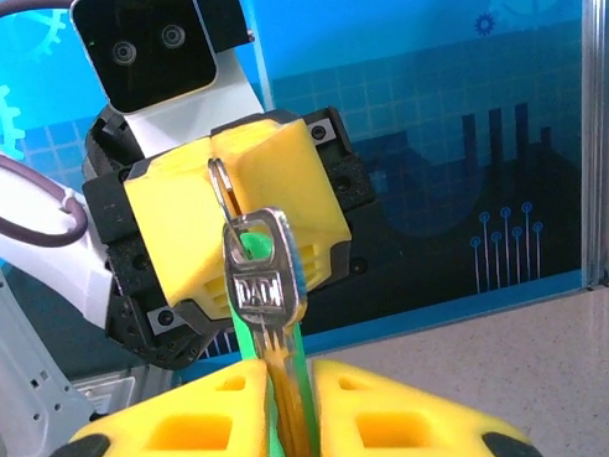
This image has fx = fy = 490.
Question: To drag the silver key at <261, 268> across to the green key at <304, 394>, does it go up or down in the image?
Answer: down

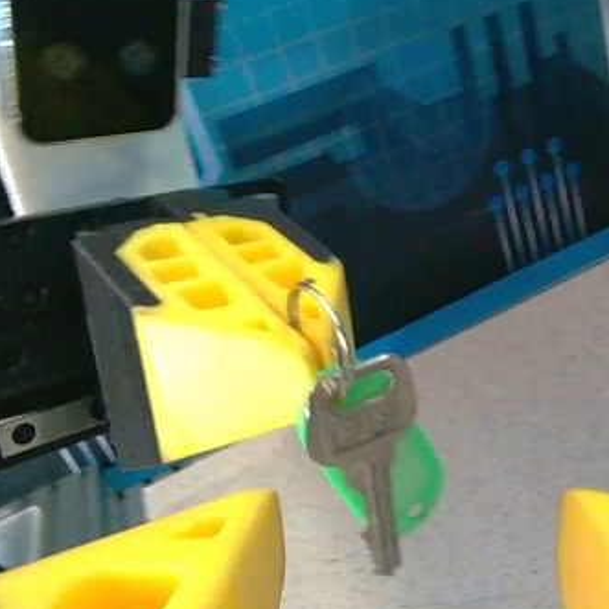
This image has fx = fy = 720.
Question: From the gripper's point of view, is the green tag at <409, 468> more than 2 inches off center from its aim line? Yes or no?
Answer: no

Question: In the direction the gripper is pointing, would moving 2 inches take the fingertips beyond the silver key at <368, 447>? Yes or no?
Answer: yes

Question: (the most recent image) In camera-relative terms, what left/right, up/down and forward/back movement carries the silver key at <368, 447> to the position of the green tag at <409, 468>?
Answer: 0.3 inches to the right, 0.2 inches down, 0.2 inches forward

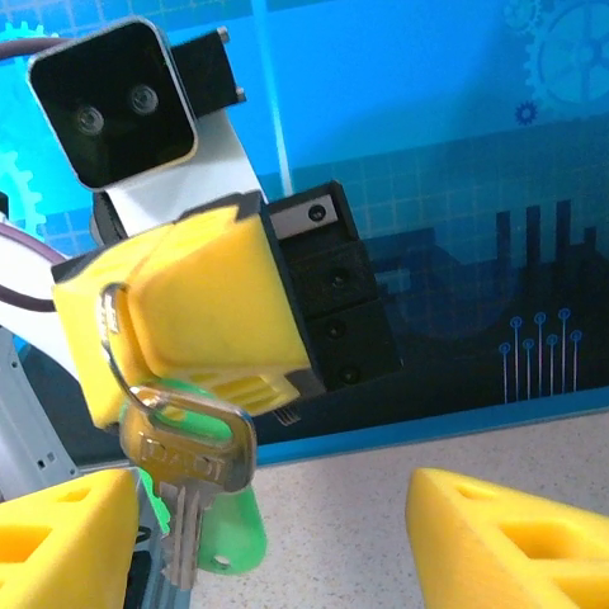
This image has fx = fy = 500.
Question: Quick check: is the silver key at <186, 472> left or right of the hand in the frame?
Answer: left

